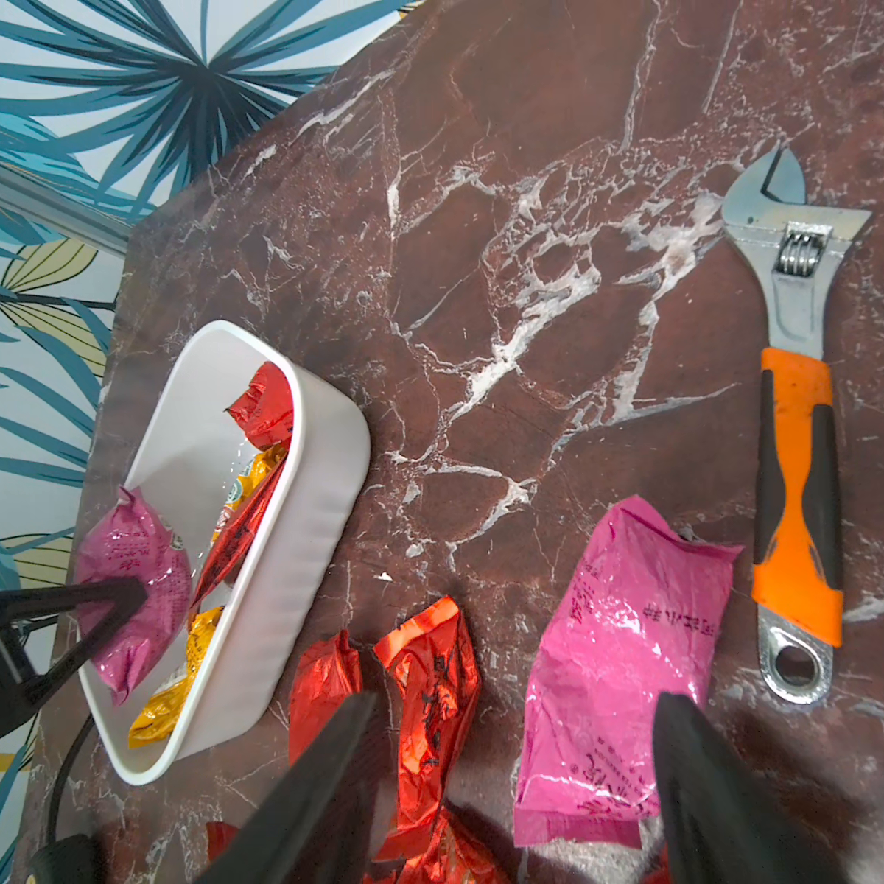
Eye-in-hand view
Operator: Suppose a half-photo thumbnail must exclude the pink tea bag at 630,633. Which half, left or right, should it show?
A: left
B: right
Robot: A
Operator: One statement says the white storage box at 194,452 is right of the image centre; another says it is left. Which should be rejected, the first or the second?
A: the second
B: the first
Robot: B
